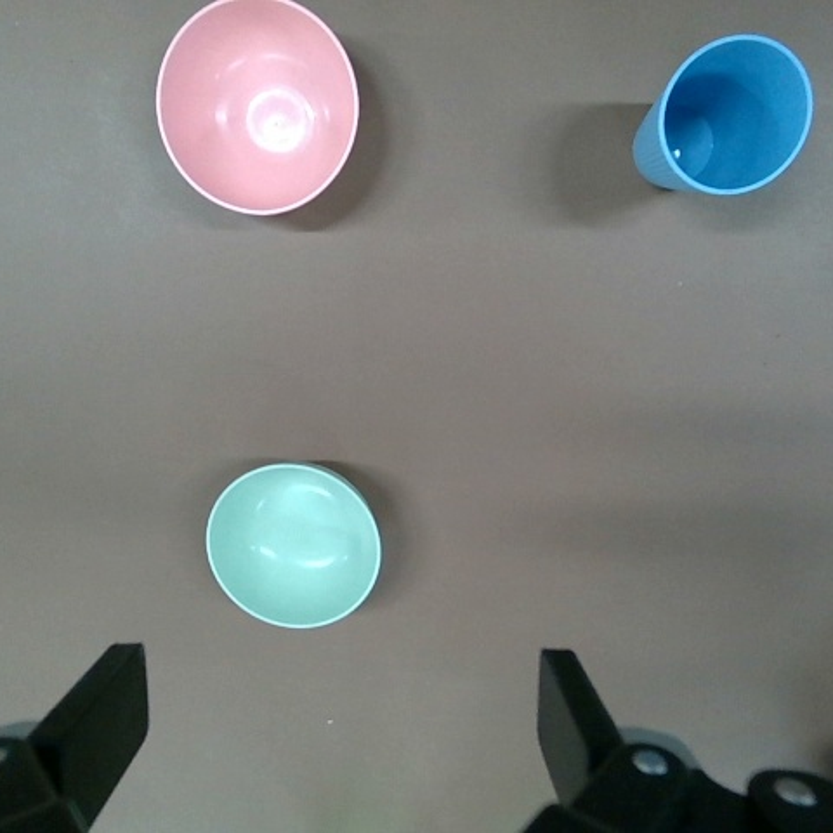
Query: Of the green bowl at (294, 542) and the pink bowl at (255, 82), which sits deeper in the scene?
(1) the pink bowl
(2) the green bowl
Result: 2
Query: Please give distance of the pink bowl at (255, 82) from the green bowl at (294, 542).
(1) 84 millimetres
(2) 353 millimetres
(3) 172 millimetres
(4) 725 millimetres
Result: 2
Query: What does the green bowl at (294, 542) measure across?
(1) 73 millimetres
(2) 134 millimetres
Result: 2
